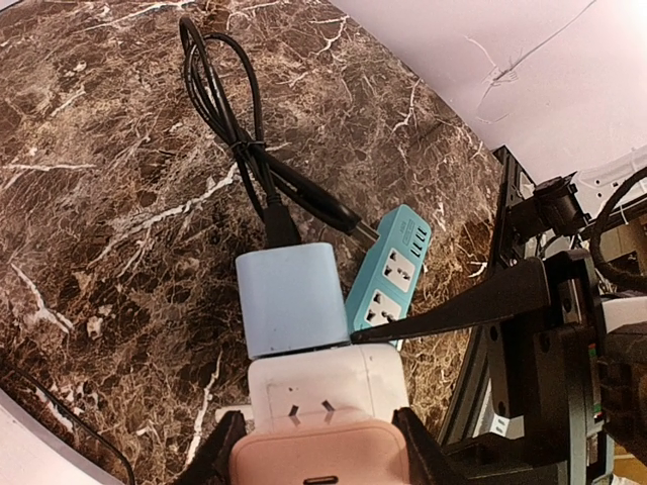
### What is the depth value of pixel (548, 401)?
107 millimeters.

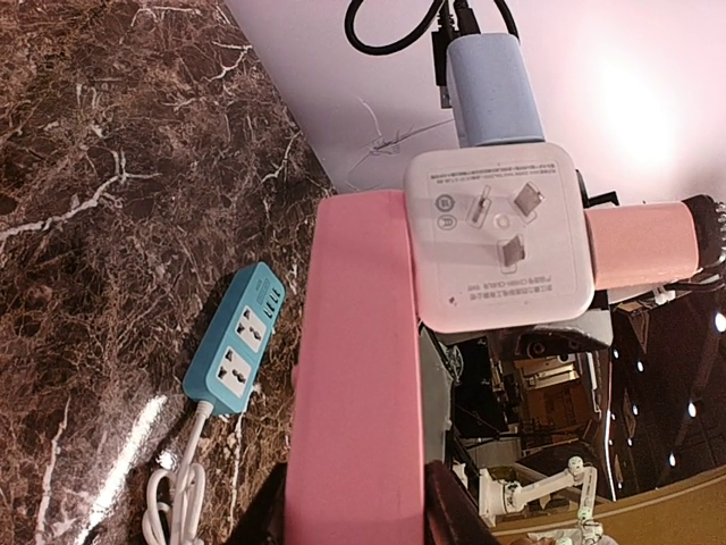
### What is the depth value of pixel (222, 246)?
392 millimeters.

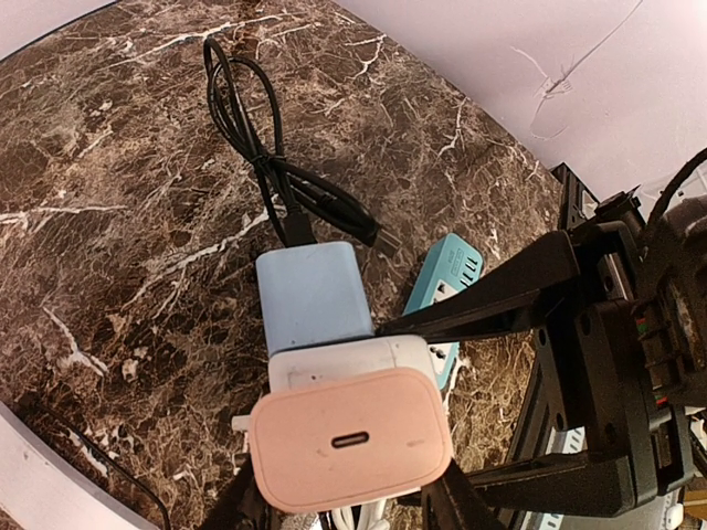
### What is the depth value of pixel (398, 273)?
361 millimeters.

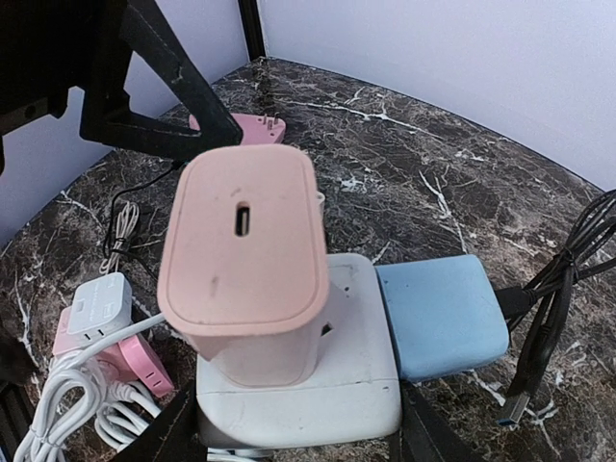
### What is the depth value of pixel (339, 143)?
450 millimeters.

